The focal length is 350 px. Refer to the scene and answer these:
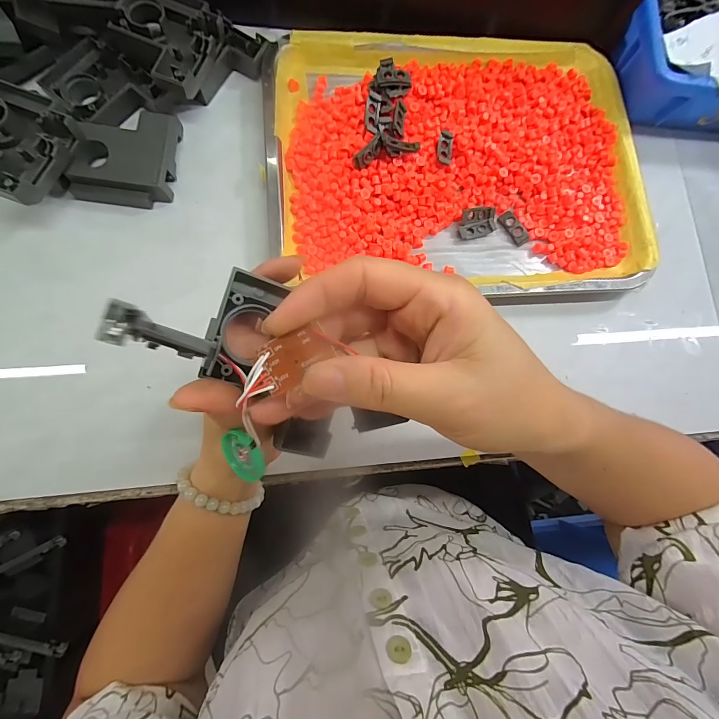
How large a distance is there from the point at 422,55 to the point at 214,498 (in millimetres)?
428

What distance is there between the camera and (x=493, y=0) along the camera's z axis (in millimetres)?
332

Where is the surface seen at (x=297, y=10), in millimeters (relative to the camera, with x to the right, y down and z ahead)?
(-58, -328, 333)

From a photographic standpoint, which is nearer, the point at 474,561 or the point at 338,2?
the point at 474,561

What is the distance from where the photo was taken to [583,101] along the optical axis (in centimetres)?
35.9

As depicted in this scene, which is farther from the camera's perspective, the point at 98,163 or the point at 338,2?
the point at 338,2

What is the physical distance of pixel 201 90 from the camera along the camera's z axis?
0.313 m

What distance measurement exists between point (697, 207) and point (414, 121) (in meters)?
0.310

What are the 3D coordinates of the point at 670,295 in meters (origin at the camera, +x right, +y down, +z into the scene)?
(0.308, -0.063, 0.351)

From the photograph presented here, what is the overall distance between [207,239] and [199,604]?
281 millimetres

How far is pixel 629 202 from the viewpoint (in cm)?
33.8

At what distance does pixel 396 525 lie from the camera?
26.9cm

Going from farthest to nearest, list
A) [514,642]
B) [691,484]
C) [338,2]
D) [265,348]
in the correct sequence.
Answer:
1. [338,2]
2. [691,484]
3. [514,642]
4. [265,348]

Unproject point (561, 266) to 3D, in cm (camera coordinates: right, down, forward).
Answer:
(18.9, -8.7, 33.1)

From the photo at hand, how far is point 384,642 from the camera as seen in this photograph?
188 millimetres

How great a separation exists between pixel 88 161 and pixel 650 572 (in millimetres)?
497

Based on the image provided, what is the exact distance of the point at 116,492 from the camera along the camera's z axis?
0.909ft

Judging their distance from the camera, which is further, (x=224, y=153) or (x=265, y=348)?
(x=224, y=153)

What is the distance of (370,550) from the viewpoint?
250mm

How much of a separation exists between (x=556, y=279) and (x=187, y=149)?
1.143 ft

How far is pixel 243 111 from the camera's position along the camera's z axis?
13.05 inches

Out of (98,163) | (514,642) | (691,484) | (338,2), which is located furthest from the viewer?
(338,2)

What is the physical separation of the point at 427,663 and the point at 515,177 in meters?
0.377
